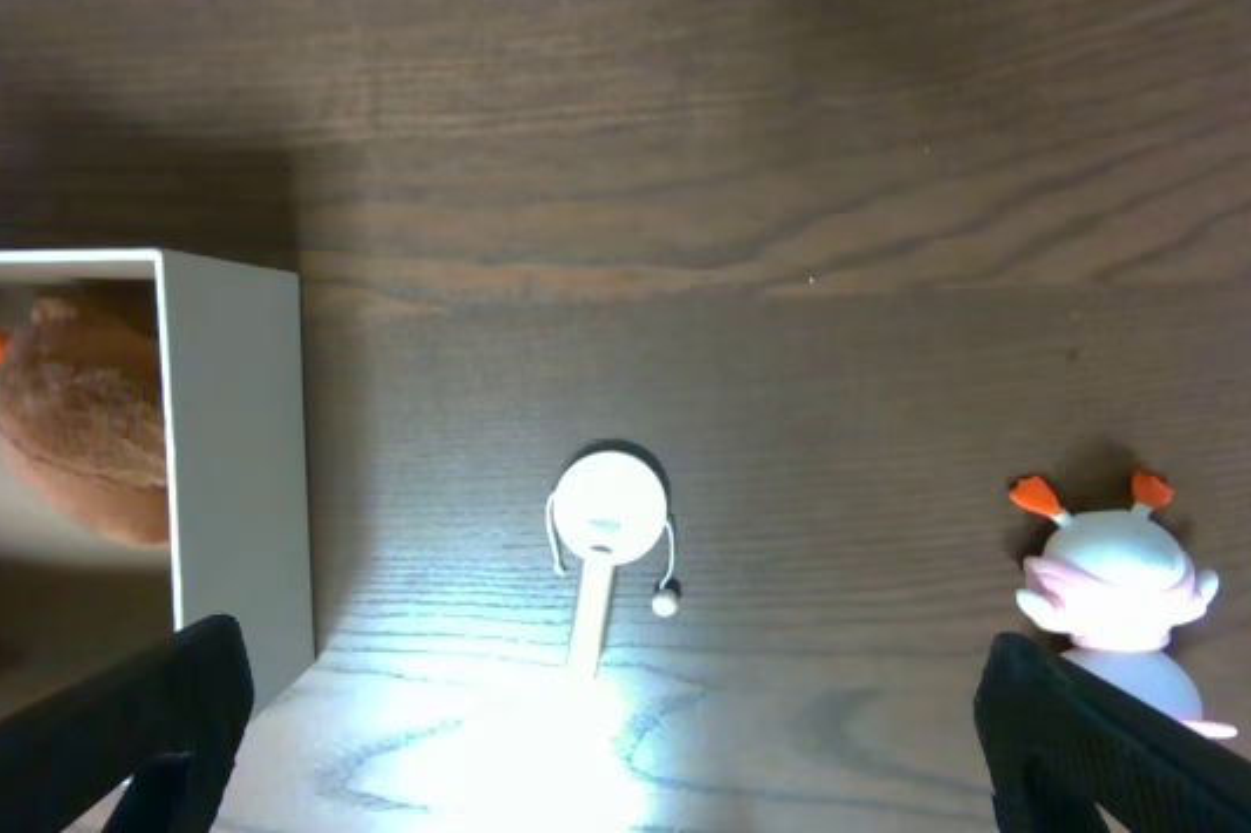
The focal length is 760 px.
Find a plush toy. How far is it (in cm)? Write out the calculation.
Position in the image: (1118, 587)
Endpoints: (1031, 619), (1213, 597)
Size in pixels = √((1213 − 1031)² + (619 − 597)²) = 183 px
True size ≈ 7.0 cm
Distance from the camera = focal length × true size / size in pixels = 760 × 7.0 / 183 = 29.1 cm
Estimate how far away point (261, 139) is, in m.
0.35
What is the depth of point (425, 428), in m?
0.35
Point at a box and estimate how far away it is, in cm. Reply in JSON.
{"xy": [12, 601], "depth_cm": 36.8}
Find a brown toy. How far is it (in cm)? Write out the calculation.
Position in the image: (76, 367)
Endpoints: (60, 300), (73, 518)
Size in pixels = √((73 − 60)² + (518 − 300)²) = 218 px
True size ≈ 8.8 cm
Distance from the camera = focal length × true size / size in pixels = 760 × 8.8 / 218 = 30.7 cm
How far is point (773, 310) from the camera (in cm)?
33.6
